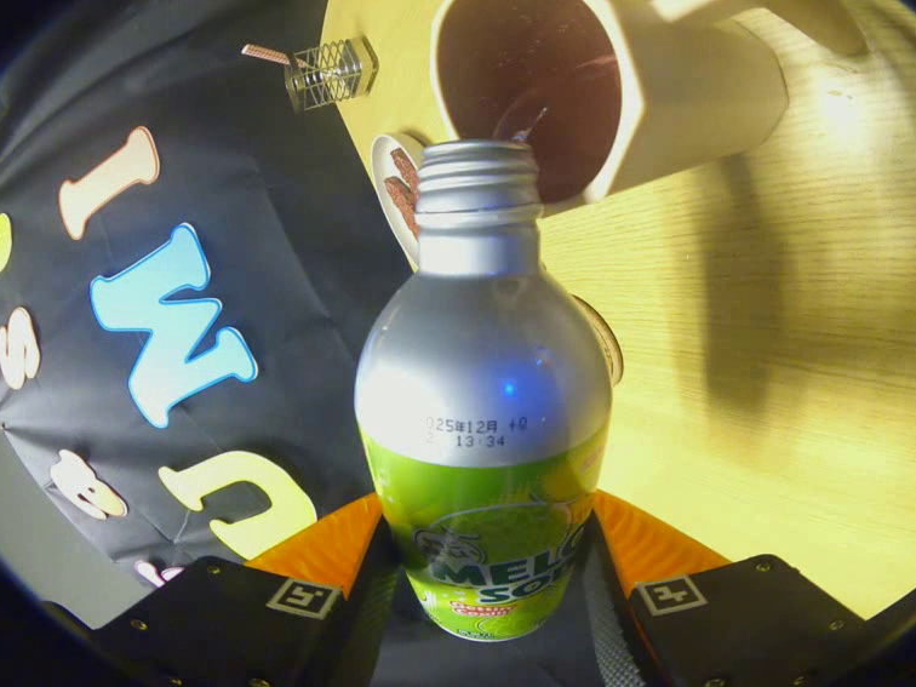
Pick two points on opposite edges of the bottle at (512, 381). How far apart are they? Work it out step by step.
Physical size ≈ 6.0 cm
Edges: (359, 421), (603, 358)
Size in pixels = √((603 − 359)² + (421 − 358)²) = 252 px
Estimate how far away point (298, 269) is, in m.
0.665
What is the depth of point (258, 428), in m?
0.661
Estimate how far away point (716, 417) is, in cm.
25.6
